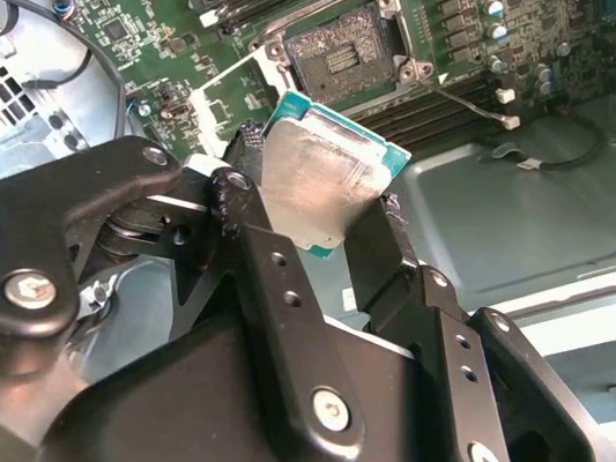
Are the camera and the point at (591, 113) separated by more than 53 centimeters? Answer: no
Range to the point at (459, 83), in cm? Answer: 29.8 centimeters
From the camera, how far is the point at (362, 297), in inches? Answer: 5.4 inches
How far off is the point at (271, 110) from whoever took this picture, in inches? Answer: 12.0 inches
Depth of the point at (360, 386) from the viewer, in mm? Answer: 79 millimeters
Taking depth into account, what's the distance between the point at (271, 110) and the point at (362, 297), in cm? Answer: 20.1 centimeters
